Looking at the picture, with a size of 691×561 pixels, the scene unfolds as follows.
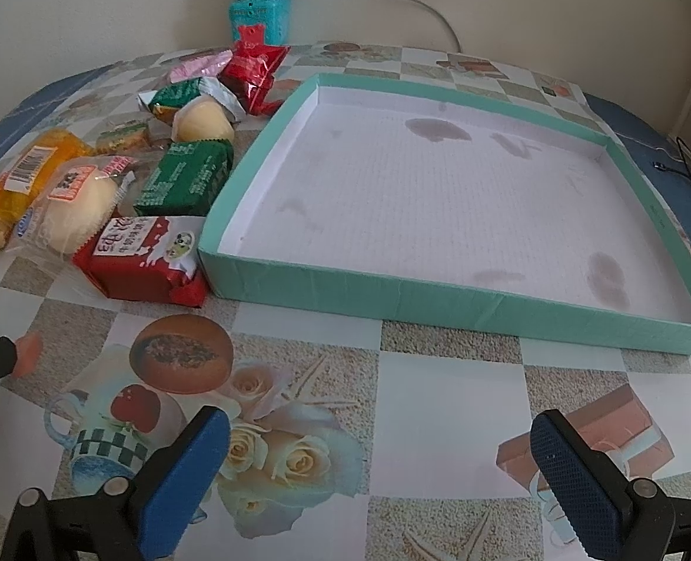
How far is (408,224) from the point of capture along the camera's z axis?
0.203 m

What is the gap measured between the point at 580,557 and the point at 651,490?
75 millimetres

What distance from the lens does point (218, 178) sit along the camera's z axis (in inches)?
8.19

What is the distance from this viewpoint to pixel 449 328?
161 mm

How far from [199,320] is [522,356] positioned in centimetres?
15.3

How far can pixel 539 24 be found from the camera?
0.411 metres

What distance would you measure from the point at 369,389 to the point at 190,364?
0.256 ft

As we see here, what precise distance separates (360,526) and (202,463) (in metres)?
0.061

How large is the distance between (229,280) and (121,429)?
0.083 metres

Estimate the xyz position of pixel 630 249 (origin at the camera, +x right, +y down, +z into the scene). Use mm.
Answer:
(206, -26, 203)

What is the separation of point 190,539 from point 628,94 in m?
0.797

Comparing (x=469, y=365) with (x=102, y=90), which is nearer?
(x=469, y=365)

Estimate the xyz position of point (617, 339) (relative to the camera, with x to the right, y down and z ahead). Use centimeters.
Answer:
(14.1, 2.9, 14.8)

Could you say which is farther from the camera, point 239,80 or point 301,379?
point 239,80

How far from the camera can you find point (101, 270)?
0.151 m

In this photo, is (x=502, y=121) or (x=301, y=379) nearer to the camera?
(x=301, y=379)

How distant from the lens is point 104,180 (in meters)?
0.177

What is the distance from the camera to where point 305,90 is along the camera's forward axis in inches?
10.80

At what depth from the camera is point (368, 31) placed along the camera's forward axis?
47.5cm

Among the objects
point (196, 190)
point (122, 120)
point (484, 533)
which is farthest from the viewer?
point (122, 120)

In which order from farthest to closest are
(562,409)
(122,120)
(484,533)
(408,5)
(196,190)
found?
(408,5) → (122,120) → (196,190) → (562,409) → (484,533)

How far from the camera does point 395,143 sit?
26.3 cm

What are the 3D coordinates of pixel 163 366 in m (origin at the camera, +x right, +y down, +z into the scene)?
(-0.082, 0.037, 0.144)
